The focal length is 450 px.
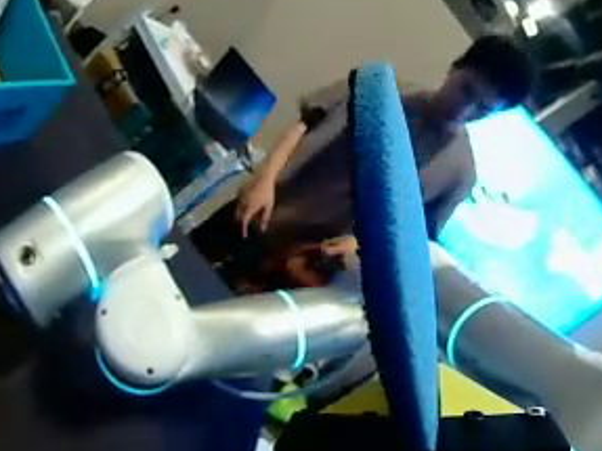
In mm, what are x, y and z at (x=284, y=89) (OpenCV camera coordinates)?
(-109, -710, 2284)

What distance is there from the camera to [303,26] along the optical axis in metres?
2.211

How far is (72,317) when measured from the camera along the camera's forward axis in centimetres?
56.3

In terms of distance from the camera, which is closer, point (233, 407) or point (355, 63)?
point (233, 407)

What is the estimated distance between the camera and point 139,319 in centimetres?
37.9

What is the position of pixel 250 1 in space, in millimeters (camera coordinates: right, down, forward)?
(-345, -1226, 2264)

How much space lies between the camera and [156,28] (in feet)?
5.460

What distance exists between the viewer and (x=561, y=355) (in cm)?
32.0

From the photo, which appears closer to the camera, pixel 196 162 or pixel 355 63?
pixel 196 162

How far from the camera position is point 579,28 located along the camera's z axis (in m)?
4.454

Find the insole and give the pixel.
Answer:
(395, 269)

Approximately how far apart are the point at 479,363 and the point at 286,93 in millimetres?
2079

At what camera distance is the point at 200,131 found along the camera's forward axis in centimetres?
164.1

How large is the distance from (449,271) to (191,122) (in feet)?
4.427

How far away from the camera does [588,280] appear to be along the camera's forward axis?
1.359 m

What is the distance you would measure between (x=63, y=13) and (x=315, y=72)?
4.647ft

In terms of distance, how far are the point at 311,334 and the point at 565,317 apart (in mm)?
1268

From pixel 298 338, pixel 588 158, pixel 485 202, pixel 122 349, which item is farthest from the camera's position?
pixel 588 158
